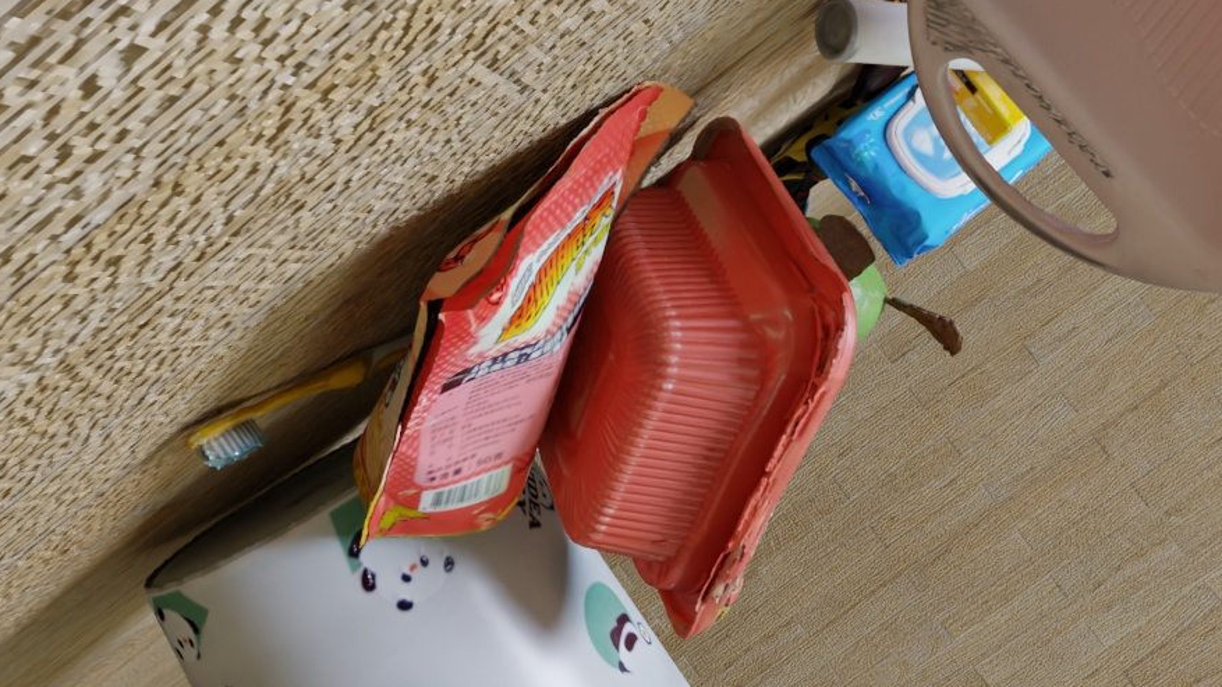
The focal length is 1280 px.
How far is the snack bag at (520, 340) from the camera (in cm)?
47.7
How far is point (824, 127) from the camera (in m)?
0.824
